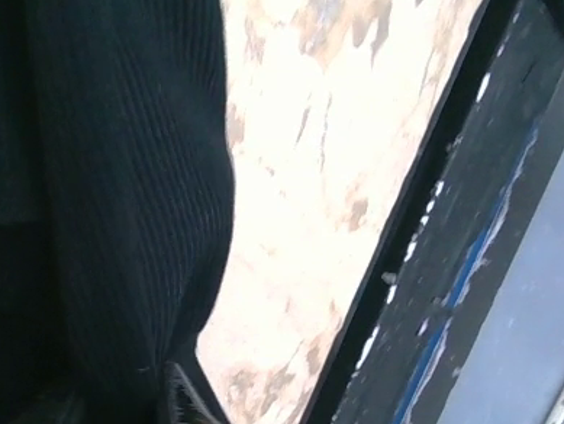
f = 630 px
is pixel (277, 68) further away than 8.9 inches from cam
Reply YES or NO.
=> NO
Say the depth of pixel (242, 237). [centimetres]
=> 18.4
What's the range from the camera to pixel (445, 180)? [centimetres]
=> 27.6
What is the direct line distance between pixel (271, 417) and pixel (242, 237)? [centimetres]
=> 8.4
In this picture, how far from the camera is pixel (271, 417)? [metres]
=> 0.231
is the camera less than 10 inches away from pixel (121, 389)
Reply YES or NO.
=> YES
